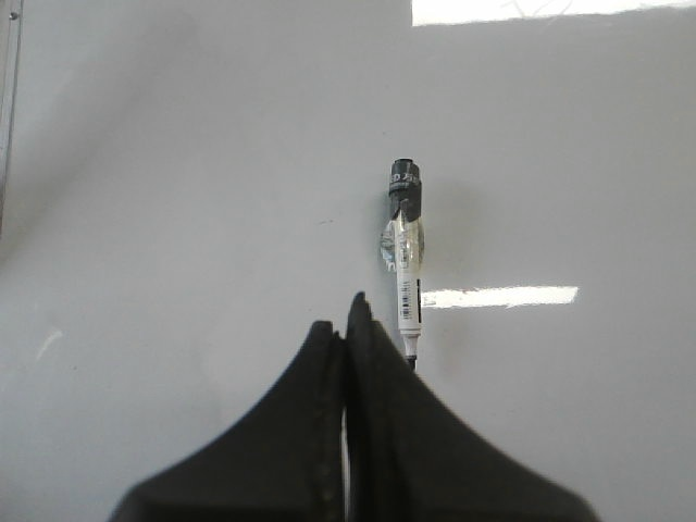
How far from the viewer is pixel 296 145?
0.383 meters

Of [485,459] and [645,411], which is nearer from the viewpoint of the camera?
[485,459]

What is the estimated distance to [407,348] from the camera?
1.102ft

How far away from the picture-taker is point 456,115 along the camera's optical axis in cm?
38.2

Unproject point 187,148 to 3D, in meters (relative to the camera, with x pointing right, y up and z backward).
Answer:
(-0.116, 0.064, -0.386)

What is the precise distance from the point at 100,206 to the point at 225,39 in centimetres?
15.2

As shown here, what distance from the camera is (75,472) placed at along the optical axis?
1.136 ft

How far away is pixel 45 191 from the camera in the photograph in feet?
1.257

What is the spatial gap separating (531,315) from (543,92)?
0.520 ft

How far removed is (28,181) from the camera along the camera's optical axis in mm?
385

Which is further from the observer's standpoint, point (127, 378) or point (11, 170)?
point (11, 170)

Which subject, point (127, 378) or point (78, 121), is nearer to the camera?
point (127, 378)

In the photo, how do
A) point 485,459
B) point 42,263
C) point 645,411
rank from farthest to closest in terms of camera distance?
point 42,263 > point 645,411 > point 485,459

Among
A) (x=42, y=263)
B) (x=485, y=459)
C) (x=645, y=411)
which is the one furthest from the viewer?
(x=42, y=263)

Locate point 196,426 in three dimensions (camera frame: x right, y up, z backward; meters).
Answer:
(-0.099, -0.124, -0.349)

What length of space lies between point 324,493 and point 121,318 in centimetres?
34.0

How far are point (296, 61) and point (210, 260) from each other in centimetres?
15.9

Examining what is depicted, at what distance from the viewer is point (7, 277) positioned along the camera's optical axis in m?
0.372

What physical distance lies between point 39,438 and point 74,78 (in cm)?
25.4

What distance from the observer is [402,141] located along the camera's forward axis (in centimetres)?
38.0

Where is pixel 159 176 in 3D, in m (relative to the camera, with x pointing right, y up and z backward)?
(-0.135, 0.043, -0.383)

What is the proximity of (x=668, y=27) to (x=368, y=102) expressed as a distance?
0.223 m

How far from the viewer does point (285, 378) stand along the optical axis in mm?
95
